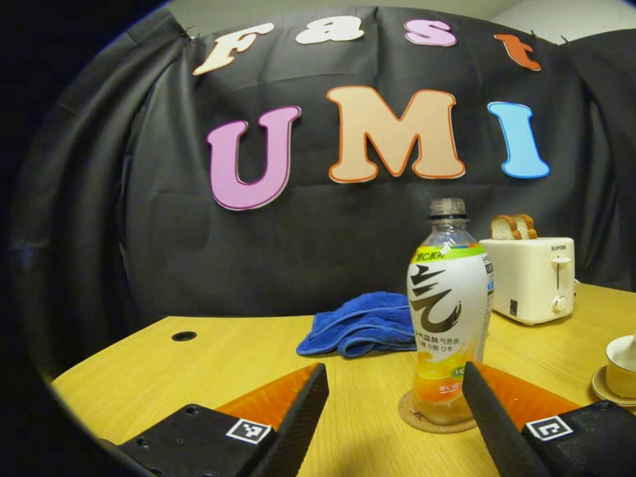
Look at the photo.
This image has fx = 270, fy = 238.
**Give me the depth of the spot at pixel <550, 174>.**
58.3 cm

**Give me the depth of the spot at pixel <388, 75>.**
69.5 cm

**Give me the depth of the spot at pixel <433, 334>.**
15.2 cm

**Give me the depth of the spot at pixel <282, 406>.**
9.5 cm

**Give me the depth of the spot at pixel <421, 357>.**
16.5 cm

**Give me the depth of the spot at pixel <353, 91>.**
70.4 cm

